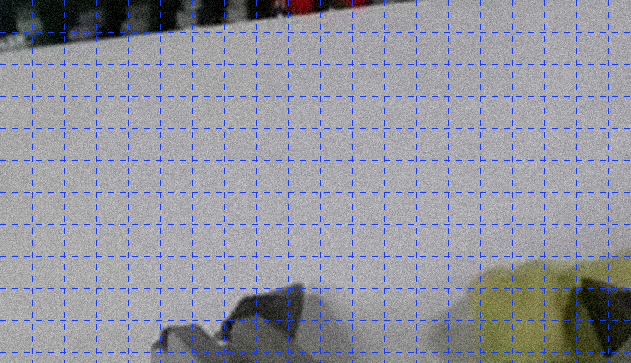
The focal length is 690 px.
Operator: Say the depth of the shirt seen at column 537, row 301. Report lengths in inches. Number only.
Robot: 8.6
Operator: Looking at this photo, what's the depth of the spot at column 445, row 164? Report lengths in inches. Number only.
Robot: 11.4
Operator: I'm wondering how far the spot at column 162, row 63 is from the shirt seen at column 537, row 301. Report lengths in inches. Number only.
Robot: 9.9
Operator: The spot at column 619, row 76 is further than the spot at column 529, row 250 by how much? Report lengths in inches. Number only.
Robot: 3.8
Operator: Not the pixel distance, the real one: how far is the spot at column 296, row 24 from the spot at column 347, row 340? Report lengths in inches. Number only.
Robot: 9.6
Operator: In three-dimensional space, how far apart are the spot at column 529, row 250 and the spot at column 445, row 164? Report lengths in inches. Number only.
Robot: 2.4
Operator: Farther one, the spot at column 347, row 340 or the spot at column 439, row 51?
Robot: spot at column 439, row 51
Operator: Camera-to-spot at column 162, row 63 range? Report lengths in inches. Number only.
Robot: 15.3
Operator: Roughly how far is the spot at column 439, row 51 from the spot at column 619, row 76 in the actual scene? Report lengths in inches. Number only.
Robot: 3.8
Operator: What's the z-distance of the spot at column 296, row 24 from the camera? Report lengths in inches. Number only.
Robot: 16.4
